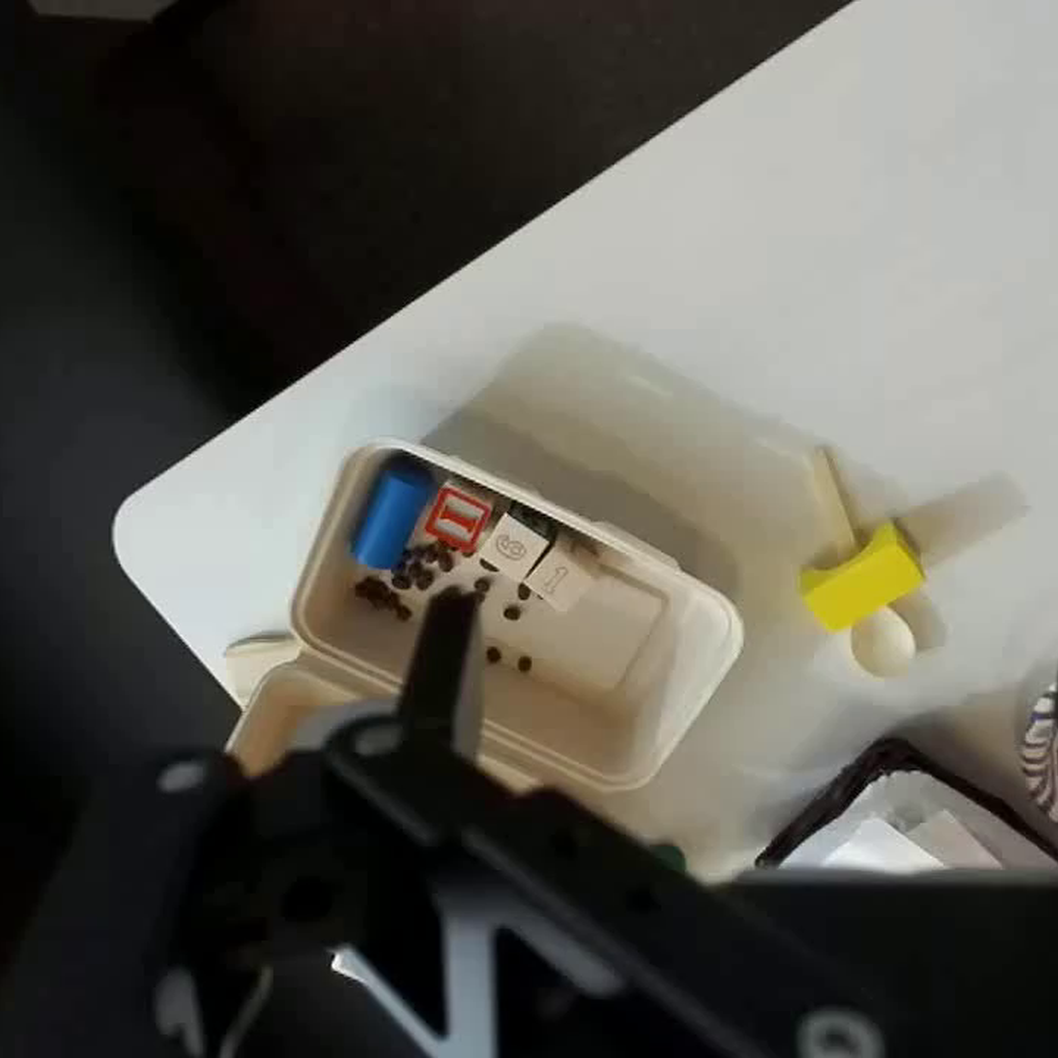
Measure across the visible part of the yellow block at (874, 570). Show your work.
Actual size: about 6.3 cm
Edges: (810, 608), (911, 549)
Size in the image = sqrt((911 - 810)^2 + (608 - 549)^2) = 117 px
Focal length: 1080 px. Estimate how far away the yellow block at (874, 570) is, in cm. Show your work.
Distance from the camera = focal length * actual size / size in the image = 1080 * 6.3 / 117 = 58.2 cm
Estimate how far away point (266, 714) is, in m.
0.655
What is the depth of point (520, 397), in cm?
60.2
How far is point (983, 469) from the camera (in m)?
0.577
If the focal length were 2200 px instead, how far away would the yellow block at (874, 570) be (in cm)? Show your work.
Distance from the camera = focal length * actual size / size in the image = 2200 * 6.3 / 117 = 118.5 cm
